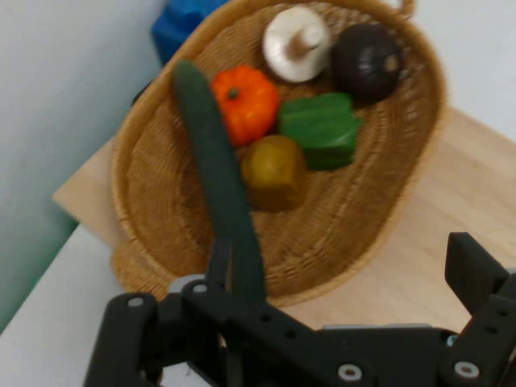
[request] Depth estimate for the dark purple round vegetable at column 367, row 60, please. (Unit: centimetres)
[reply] approx. 48.1 centimetres
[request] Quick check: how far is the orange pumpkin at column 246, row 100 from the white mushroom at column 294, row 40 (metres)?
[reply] approx. 0.086 metres
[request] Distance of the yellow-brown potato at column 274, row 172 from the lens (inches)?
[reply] approx. 16.4 inches
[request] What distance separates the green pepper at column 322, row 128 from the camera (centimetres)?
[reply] approx. 46.3 centimetres
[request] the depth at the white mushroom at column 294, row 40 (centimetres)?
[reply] approx. 50.8 centimetres
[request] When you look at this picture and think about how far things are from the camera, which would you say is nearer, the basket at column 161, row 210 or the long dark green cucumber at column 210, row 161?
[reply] the long dark green cucumber
